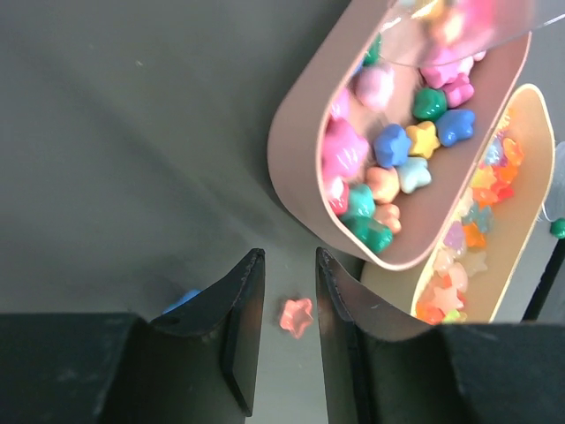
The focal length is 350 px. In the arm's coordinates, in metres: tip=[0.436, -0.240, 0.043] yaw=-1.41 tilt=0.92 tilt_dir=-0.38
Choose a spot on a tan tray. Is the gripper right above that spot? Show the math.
Tan tray: pixel (401, 287)
Spot straight below the gripper: (262, 247)
Gap right in the image ~ 0.067 m
Gap up in the image ~ -0.025 m
Image right, in the arm's axes = (cos(yaw), sin(yaw)) = (cos(-1.41), sin(-1.41)) = (0.160, -0.987)
Image up, in the arm's axes = (-sin(yaw), cos(yaw)) = (0.987, 0.160)
Move = gap right * image right + gap up * image up = 0.067 * (0.160, -0.987) + (-0.025) * (0.987, 0.160) = (-0.014, -0.070) m
Target = tip + move = (0.436, -0.240) + (-0.014, -0.070) = (0.422, -0.310) m
Distance to move = sqrt((-0.014)**2 + (-0.070)**2) = 0.071 m
Lined up (within 0.02 m)? 0.071 >= 0.02, so no
